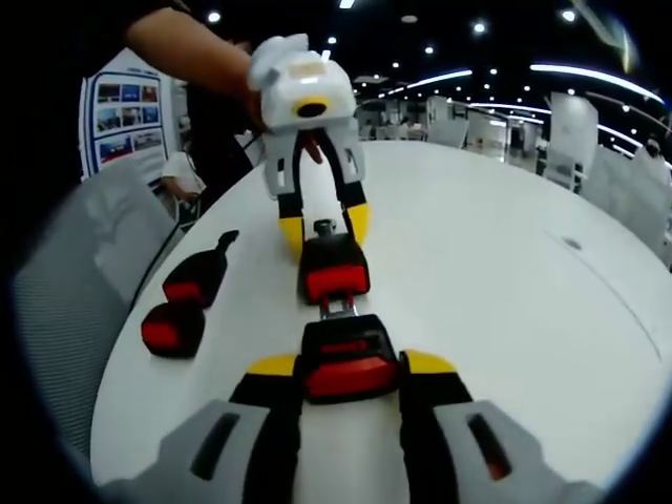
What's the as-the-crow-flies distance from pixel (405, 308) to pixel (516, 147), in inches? 246 inches
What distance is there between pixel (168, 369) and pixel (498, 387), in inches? 9 inches
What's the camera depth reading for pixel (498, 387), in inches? 4 inches
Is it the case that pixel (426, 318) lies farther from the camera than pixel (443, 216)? no
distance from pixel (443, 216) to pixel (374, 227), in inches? 4 inches
